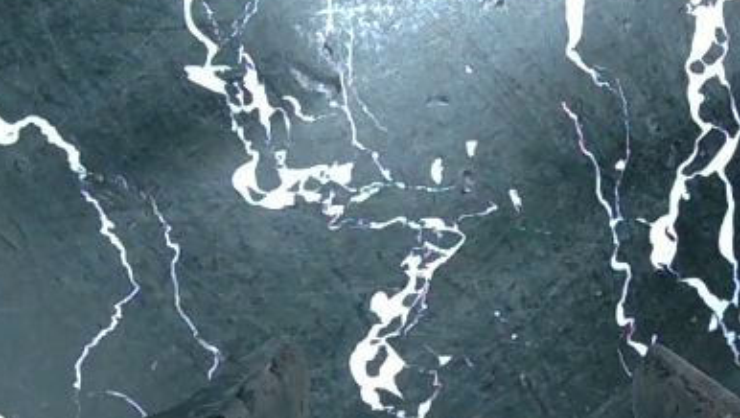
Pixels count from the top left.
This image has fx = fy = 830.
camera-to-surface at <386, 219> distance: 23.5cm.
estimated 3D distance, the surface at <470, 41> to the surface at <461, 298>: 8.0cm.
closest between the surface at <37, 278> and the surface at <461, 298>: The surface at <37, 278>.
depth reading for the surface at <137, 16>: 19.5cm.
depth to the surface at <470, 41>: 22.2cm.
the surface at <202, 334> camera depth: 23.2cm.
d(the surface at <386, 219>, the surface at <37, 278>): 8.9cm.
